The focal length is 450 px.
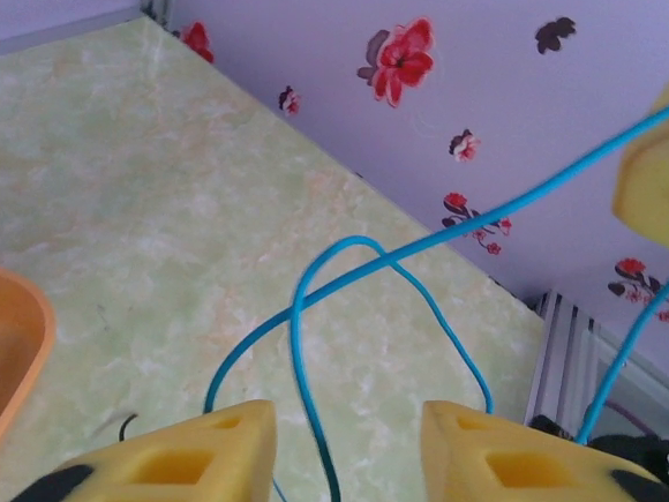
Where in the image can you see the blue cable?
(504, 212)

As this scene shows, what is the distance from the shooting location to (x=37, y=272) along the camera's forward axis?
381 mm

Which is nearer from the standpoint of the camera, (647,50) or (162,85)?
(647,50)

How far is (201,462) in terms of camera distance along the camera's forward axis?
0.232 feet

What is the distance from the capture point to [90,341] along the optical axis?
367 mm

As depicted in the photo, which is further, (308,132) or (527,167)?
(308,132)

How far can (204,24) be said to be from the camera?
2.238ft

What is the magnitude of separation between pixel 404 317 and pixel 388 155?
263mm

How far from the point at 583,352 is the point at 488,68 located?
1.296 feet

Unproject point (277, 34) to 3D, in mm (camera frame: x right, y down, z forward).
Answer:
(-80, -305, 637)

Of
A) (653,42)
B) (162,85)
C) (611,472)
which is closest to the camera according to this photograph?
(611,472)

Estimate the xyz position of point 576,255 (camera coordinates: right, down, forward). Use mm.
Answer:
(334, 7, 616)

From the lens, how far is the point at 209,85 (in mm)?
609

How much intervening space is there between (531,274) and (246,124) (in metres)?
0.459

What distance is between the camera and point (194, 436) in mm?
73

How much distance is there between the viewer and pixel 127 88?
21.43 inches

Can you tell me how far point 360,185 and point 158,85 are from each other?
0.937ft

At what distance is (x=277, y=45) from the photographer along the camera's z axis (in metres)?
0.647
